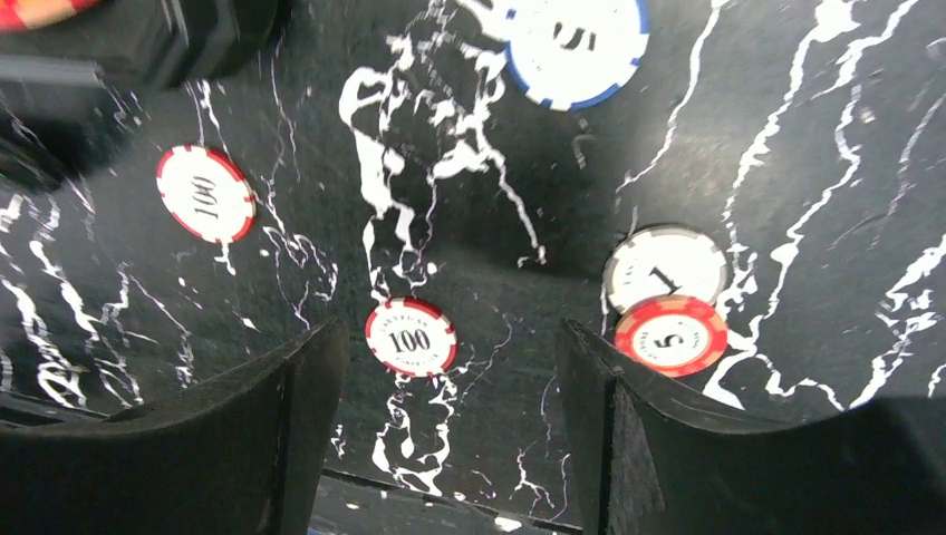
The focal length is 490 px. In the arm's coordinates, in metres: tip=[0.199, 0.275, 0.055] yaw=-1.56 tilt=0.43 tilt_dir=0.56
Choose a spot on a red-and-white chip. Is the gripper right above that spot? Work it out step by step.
Red-and-white chip: at (408, 329)
Spot straight below the gripper: (476, 267)
Offset right in the image ≈ -0.028 m
Offset up in the image ≈ -0.033 m
Image right, in the arm's axes = (cos(yaw), sin(yaw)) = (cos(-1.56), sin(-1.56)) = (0.011, -1.000)
Image up, in the arm's axes = (-sin(yaw), cos(yaw)) = (1.000, 0.011)
Move = offset right × image right + offset up × image up = -0.028 × (0.011, -1.000) + (-0.033) × (1.000, 0.011) = (-0.033, 0.028) m
Goal = tip + move = (0.199, 0.275) + (-0.033, 0.028) = (0.166, 0.303) m
Length of the move = √((-0.033)² + 0.028²) = 0.043 m
Lined up (within 0.02 m)? 0.043 ≥ 0.02, so no
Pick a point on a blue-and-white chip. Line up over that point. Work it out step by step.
Blue-and-white chip: at (576, 39)
Spot straight below the gripper: (476, 267)
Offset right in the image ≈ 0.030 m
Offset up in the image ≈ 0.079 m
Image right, in the arm's axes = (cos(yaw), sin(yaw)) = (cos(-1.56), sin(-1.56)) = (0.011, -1.000)
Image up, in the arm's axes = (-sin(yaw), cos(yaw)) = (1.000, 0.011)
Move = offset right × image right + offset up × image up = 0.030 × (0.011, -1.000) + 0.079 × (1.000, 0.011) = (0.079, -0.029) m
Goal = tip + move = (0.199, 0.275) + (0.079, -0.029) = (0.278, 0.246) m
Length of the move = √(0.079² + (-0.029)²) = 0.084 m
Lined up to begin with (within 0.02 m)? 0.084 ≥ 0.02, so no
